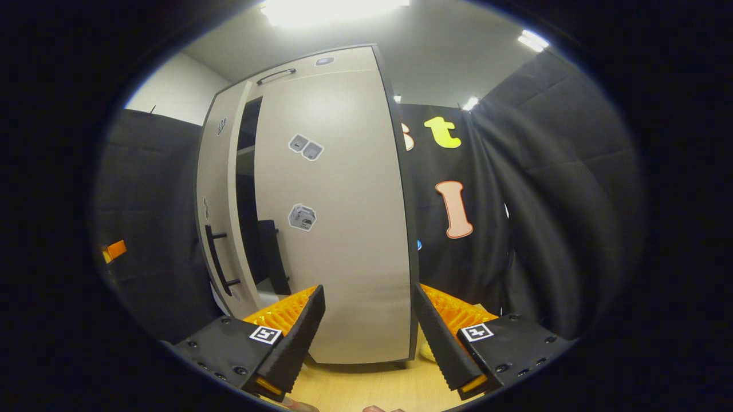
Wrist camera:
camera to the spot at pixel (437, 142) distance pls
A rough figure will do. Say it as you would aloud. Ninety-two centimetres.
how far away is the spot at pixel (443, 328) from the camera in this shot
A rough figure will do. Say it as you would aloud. Seven centimetres.
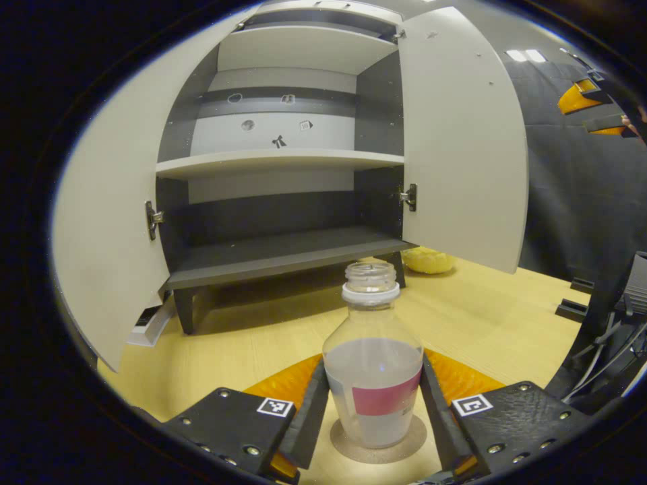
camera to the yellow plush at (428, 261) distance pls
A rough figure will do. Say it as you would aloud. Fifty-three centimetres.
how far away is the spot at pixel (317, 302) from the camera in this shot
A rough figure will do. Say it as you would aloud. Forty-six centimetres.
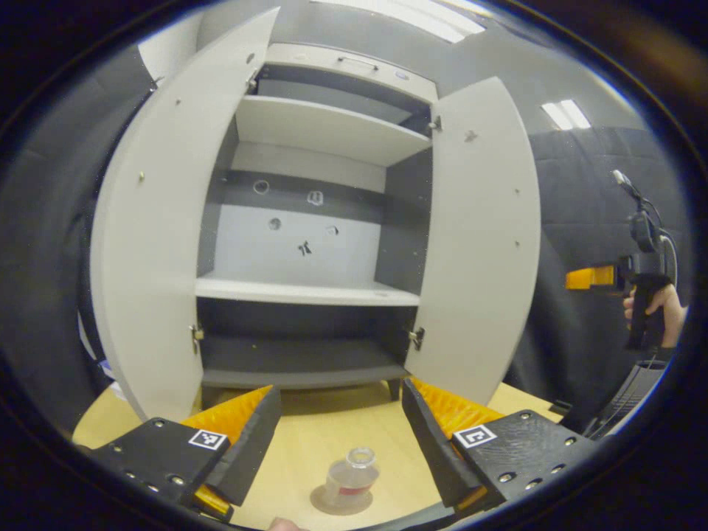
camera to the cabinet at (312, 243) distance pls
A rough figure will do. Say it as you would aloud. Seventy-one centimetres.
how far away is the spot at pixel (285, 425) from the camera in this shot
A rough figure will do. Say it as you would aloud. Thirty-nine centimetres.
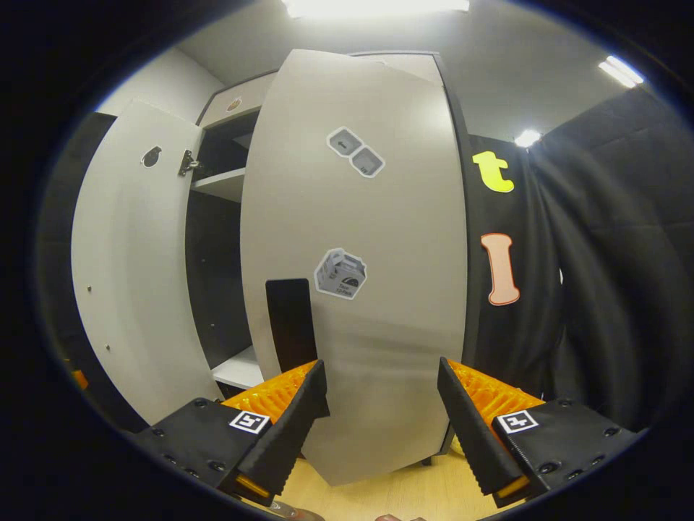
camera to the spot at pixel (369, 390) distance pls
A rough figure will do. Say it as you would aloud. Twenty-six centimetres.
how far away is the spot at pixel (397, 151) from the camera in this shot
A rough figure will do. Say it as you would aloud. Twenty-five centimetres.
